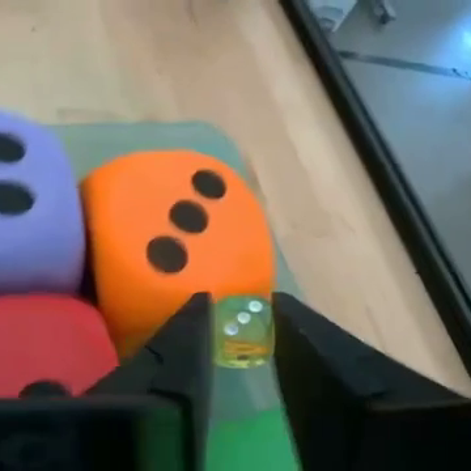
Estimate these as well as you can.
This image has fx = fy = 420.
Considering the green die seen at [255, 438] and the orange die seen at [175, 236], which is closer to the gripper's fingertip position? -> the orange die
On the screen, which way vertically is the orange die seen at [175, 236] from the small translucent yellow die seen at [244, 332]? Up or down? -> up
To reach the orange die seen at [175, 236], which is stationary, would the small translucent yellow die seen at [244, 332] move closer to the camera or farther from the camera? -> farther
